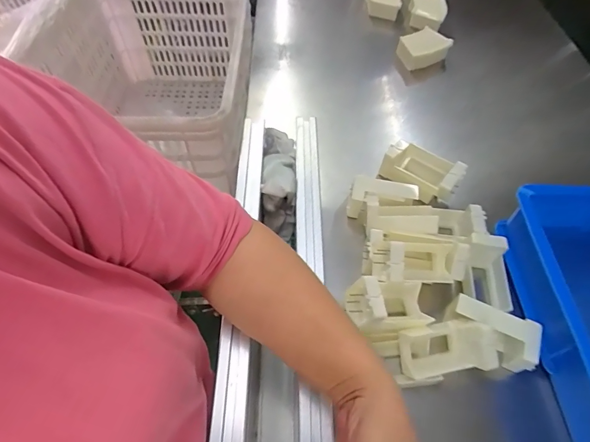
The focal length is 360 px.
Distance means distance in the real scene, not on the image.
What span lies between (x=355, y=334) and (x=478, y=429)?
0.33 m

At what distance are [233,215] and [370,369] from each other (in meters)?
0.16

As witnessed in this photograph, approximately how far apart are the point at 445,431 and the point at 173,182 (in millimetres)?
448

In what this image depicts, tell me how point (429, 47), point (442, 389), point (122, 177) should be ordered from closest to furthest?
point (122, 177)
point (442, 389)
point (429, 47)

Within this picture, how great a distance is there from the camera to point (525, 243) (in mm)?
518

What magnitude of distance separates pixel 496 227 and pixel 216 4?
2.598ft

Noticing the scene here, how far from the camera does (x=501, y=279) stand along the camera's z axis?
57.5cm

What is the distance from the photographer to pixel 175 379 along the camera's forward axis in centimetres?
23.0

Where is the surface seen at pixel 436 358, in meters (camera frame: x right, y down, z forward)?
(0.173, 0.167, 0.442)

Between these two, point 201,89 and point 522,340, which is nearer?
point 522,340

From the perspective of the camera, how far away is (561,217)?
52.7 centimetres

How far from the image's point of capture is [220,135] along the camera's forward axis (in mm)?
524

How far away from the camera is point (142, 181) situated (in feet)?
0.73

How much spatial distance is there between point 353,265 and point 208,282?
1.132ft

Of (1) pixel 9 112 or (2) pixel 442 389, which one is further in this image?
(2) pixel 442 389

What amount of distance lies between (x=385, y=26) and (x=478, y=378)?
87.2 cm

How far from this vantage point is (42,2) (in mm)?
665

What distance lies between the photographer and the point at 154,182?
0.23 m

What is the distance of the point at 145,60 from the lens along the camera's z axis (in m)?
0.97

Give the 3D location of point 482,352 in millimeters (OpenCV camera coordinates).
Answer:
(221, 155, 426)

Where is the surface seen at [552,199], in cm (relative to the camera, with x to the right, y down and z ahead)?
(35.7, -3.1, 50.2)

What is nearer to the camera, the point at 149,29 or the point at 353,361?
the point at 353,361

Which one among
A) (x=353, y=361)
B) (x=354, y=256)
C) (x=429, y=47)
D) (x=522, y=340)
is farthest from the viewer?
(x=429, y=47)
